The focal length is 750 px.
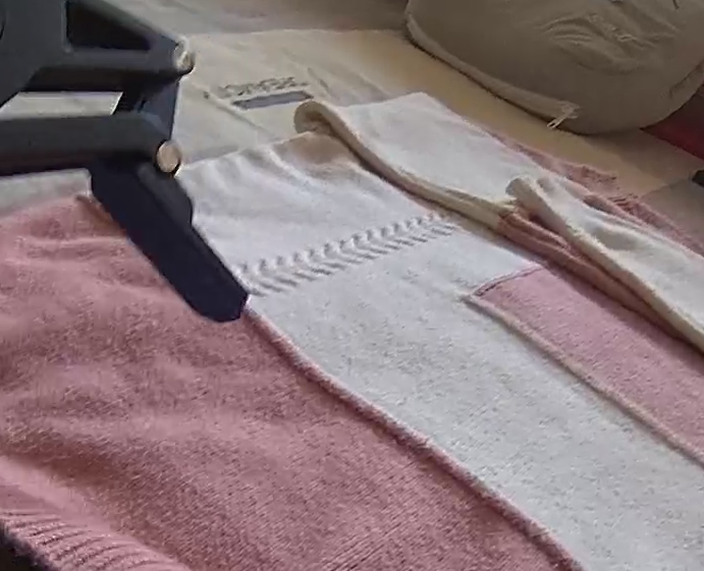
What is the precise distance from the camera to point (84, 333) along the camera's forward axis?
0.25 meters

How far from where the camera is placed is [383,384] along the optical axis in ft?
0.91

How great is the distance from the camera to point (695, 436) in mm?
301

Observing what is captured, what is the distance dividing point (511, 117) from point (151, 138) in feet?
1.74

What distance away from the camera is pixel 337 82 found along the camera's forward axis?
1.946 feet

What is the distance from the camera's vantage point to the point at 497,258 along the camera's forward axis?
0.39 m

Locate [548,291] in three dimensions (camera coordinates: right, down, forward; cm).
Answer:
(9.8, 0.2, 37.4)

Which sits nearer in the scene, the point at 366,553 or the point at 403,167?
the point at 366,553

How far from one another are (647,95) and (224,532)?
637 mm

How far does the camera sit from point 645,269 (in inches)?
16.93

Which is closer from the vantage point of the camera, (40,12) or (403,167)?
(40,12)

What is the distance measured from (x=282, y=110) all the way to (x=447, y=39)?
0.969ft

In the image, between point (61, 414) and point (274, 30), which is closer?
point (61, 414)

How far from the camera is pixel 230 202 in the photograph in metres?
0.36

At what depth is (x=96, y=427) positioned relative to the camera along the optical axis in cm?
22.1

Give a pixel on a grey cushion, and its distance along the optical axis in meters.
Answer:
[570,22], 0.707 meters

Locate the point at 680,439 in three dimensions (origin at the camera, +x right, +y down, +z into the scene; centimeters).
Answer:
(13.8, 6.2, 29.5)

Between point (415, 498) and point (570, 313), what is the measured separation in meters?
0.17
